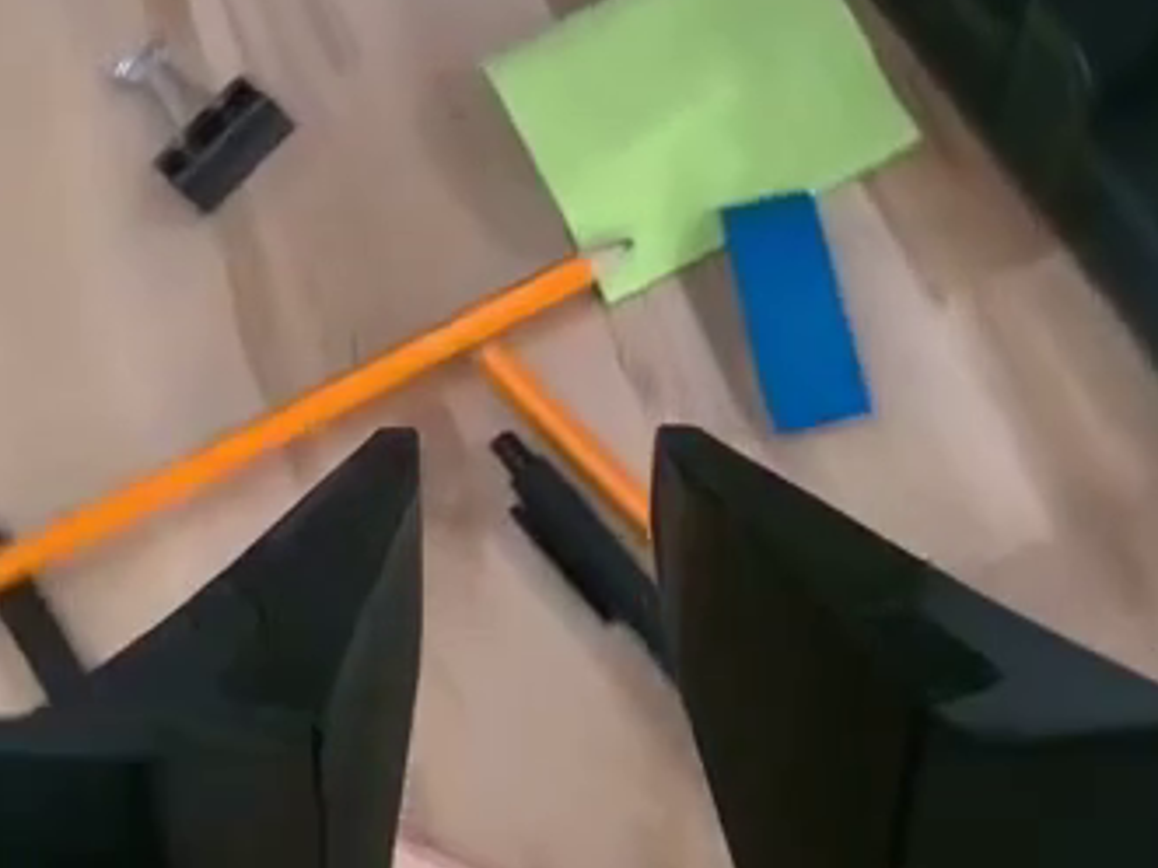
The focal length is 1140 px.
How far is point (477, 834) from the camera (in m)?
0.22
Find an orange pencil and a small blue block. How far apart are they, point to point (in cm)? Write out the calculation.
Orange pencil: at (558, 285), depth ~ 24.6 cm
Small blue block: at (778, 239), depth ~ 23.7 cm
Gap across the image ~ 4.6 cm
Depth gap = 24.6 - 23.7 = 0.9 cm
Distance = sqrt(gap across the image**2 + depth gap**2) = sqrt(4.6**2 + 0.9**2) = 4.7 cm
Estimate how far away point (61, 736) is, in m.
0.04
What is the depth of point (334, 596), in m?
0.07
